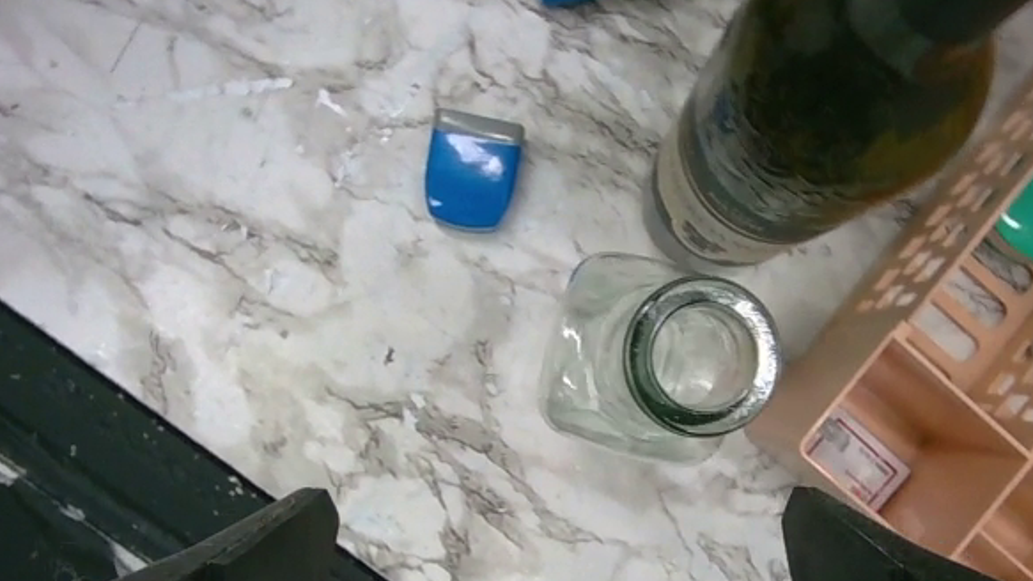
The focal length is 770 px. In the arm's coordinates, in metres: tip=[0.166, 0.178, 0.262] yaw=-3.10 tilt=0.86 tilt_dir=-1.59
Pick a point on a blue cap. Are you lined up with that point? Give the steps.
Blue cap: pixel (472, 144)
Going straight down, the gripper lands at: (550, 439)
Error right in the picture ~ -0.036 m
Error up in the picture ~ 0.141 m
Picture right, in the arm's axes = (cos(yaw), sin(yaw)) = (cos(-3.10), sin(-3.10)) = (-0.999, -0.042)
Picture up, in the arm's axes = (-sin(yaw), cos(yaw)) = (0.042, -0.999)
Move = error right * picture right + error up * picture up = -0.036 * (-0.999, -0.042) + 0.141 * (0.042, -0.999) = (0.042, -0.139) m
Target = tip + move = (0.166, 0.178) + (0.042, -0.139) = (0.208, 0.039) m
Length of the move = sqrt(0.042**2 + (-0.139)**2) = 0.145 m
Lined up (within 0.02 m)? 0.145 >= 0.02, so no
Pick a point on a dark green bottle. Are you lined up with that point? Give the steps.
Dark green bottle: pixel (831, 110)
Going straight down, the gripper lands at: (550, 439)
Error right in the picture ~ 0.070 m
Error up in the picture ~ 0.092 m
Picture right, in the arm's axes = (cos(yaw), sin(yaw)) = (cos(-3.10), sin(-3.10)) = (-0.999, -0.042)
Picture up, in the arm's axes = (-sin(yaw), cos(yaw)) = (0.042, -0.999)
Move = error right * picture right + error up * picture up = 0.070 * (-0.999, -0.042) + 0.092 * (0.042, -0.999) = (-0.066, -0.095) m
Target = tip + move = (0.166, 0.178) + (-0.066, -0.095) = (0.100, 0.083) m
Length of the move = sqrt((-0.066)**2 + (-0.095)**2) = 0.116 m
Lined up (within 0.02 m)? 0.116 >= 0.02, so no
